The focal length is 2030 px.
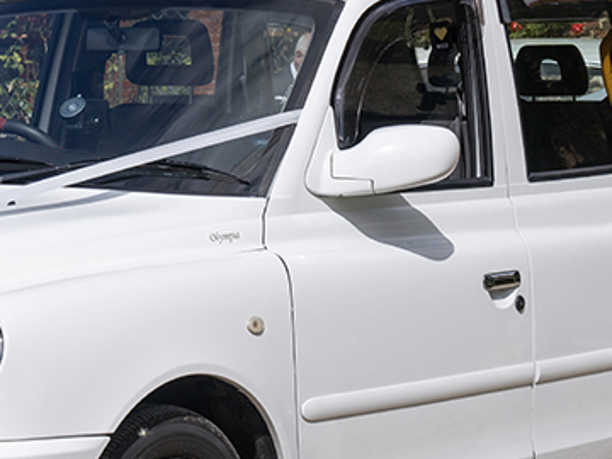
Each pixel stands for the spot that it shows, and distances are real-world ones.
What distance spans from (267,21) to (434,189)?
691 millimetres

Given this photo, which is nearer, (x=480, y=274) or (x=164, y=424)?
(x=164, y=424)

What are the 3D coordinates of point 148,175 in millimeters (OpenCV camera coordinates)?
(-432, -147, 5579)

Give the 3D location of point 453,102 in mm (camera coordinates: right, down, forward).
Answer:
(436, -377, 6104)

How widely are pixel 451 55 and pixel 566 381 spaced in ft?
3.46

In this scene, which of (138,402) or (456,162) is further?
(456,162)

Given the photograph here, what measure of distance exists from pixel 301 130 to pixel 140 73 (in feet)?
1.91

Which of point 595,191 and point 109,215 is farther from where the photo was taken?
point 595,191

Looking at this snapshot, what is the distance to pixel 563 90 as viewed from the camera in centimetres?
646

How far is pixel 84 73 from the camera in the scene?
19.5 feet

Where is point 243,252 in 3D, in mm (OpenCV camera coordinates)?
(-163, 60, 5337)

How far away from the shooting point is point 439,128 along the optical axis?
5573 millimetres

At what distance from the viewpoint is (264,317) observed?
5292mm

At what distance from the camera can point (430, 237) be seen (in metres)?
5.87

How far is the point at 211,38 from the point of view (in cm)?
583

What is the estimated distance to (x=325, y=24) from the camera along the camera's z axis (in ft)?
18.9

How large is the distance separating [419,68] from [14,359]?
185 centimetres

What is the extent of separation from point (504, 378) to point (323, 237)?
32.1 inches

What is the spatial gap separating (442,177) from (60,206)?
1090 mm

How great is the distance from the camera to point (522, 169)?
20.4ft

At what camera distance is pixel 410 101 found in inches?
235
